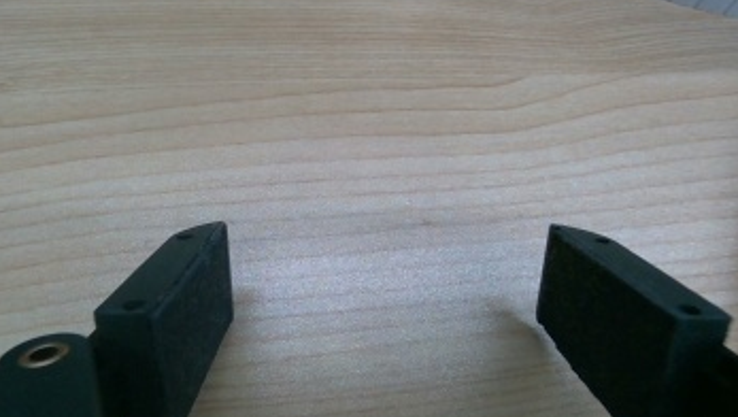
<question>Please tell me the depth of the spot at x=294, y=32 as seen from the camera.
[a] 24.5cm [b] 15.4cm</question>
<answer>[b]</answer>
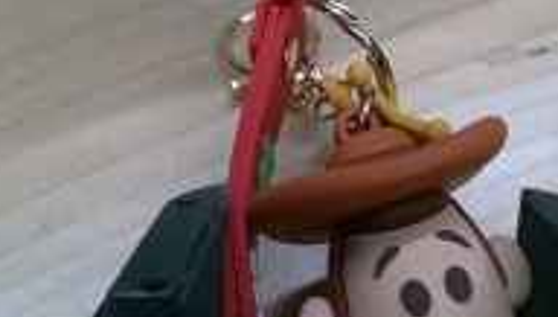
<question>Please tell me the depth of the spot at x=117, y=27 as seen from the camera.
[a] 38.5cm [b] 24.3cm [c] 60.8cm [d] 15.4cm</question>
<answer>[d]</answer>
